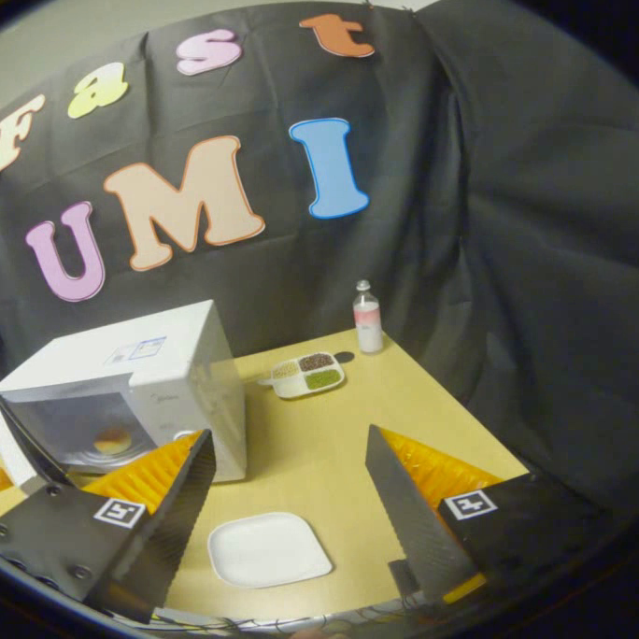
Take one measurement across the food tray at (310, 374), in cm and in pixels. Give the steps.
True size ≈ 16.6 cm
Edges: (270, 385), (340, 366)
Size in the image = sqrt((340 - 270)^2 + (385 - 366)^2) = 73 px
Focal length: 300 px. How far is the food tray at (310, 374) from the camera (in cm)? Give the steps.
Distance = focal length * true size / size in the image = 300 * 16.6 / 73 = 68.2 cm
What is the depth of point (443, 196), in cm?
72.7
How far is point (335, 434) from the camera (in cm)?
46.7
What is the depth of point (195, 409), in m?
0.33
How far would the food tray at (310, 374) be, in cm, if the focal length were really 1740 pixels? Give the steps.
Distance = focal length * true size / size in the image = 1740 * 16.6 / 73 = 395.7 cm
